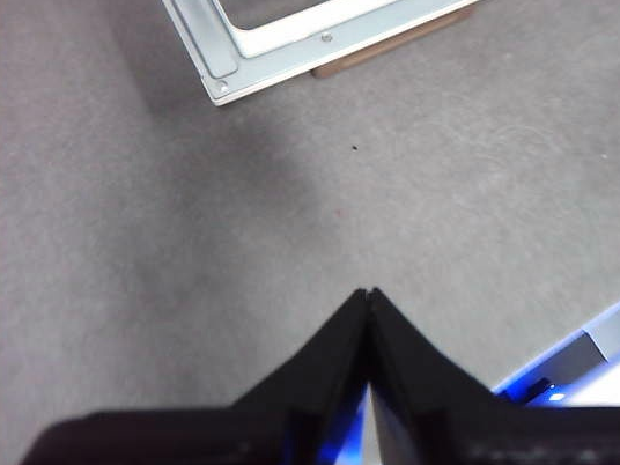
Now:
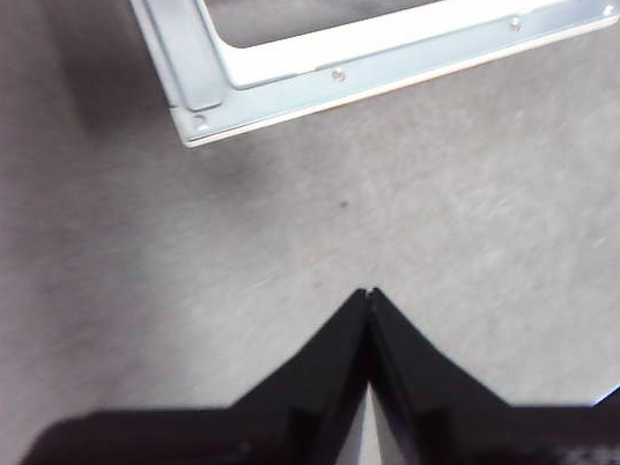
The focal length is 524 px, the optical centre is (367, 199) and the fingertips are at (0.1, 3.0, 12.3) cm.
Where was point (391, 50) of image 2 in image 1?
[369, 13]
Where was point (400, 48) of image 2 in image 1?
[377, 10]
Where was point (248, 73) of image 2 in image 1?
[255, 47]
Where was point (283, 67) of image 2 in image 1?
[283, 38]
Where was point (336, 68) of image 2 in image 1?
[324, 33]
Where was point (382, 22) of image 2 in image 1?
out of view
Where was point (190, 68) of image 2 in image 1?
[212, 49]
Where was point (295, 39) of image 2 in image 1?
[290, 17]
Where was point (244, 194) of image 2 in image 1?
[272, 148]
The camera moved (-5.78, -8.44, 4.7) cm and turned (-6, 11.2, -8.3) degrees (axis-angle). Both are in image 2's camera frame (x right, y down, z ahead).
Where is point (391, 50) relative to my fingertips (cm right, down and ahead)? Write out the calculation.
In image 1: (369, 13)
Lens distortion: small
Without the rotation = (369, 13) rotated by (6, -11.2, 8.3) degrees = (296, -60)
Parallax in y = -60 - 50 = -110 px
Pixels from centre = -60 - 199 = -259 px
Depth = (focal length * move down - pixels from centre * move ahead) / parallax = (524 * (-8.44) - (-259) * 4.7) / (-110) = (-4422.56 - (-1217.3)) / (-110) = -3205.26 / (-110) = 29.1 cm
Right of the camera = (x - centre x) * depth / focal length = (391 - 367) * 29.1 / 524 = 1.3 cm
Down from the camera = (y - centre y) * depth / focal length = (50 - 199) * 29.1 / 524 = -8.3 cm
From the fingertips = (right, down, depth) - fingertips = (1.3, -8.3, 29.1) - (0.1, 3.0, 12.3) = (1.2, -11.3, 16.8) cm
If I closed now, would that point be between the fingertips? no
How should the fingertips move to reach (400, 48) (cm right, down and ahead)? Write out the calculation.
In image 1: (377, 10)
Lens distortion: small
Without the rotation = (377, 10) rotated by (6, -11.2, 8.3) degrees = (305, -61)
Parallax in y = -61 - 48 = -109 px
Pixels from centre = -61 - 199 = -260 px
Depth = (focal length * move down - pixels from centre * move ahead) / parallax = (524 * (-8.44) - (-260) * 4.7) / (-109) = (-4422.56 - (-1222)) / (-109) = -3200.56 / (-109) = 29.4 cm
Right of the camera = (x - centre x) * depth / focal length = (400 - 367) * 29.4 / 524 = 1.9 cm
Down from the camera = (y - centre y) * depth / focal length = (48 - 199) * 29.4 / 524 = -8.5 cm
From the fingertips = (right, down, depth) - fingertips = (1.9, -8.5, 29.4) - (0.1, 3.0, 12.3) = (1.8, -11.5, 17.1) cm
If I closed now, would that point be between the fingertips? no
